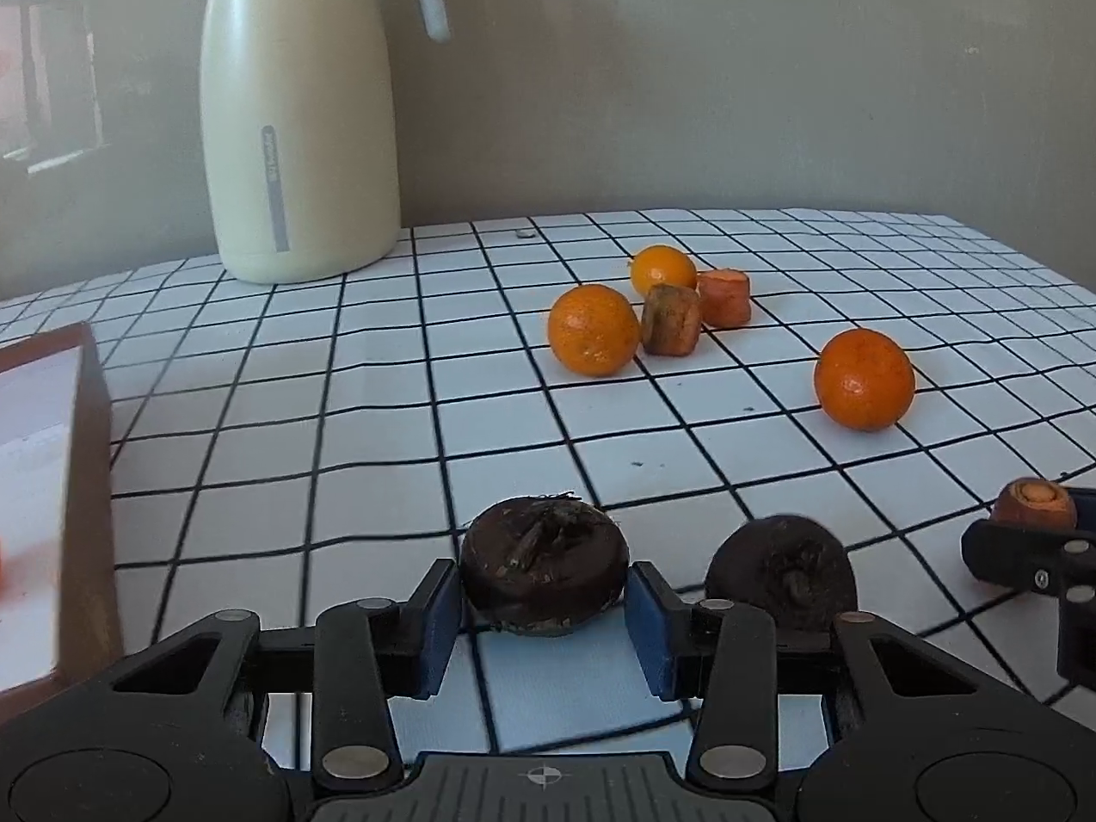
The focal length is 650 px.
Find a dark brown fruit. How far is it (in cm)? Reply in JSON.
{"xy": [543, 563], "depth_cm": 14.3}
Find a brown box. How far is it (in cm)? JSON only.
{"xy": [3, 438], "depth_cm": 23.2}
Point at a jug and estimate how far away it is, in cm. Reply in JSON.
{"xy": [298, 143], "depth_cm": 34.7}
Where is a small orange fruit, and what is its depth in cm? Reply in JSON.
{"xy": [863, 376], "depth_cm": 23.3}
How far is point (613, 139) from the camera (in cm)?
52.2
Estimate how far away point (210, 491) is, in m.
0.22
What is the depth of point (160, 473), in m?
0.23
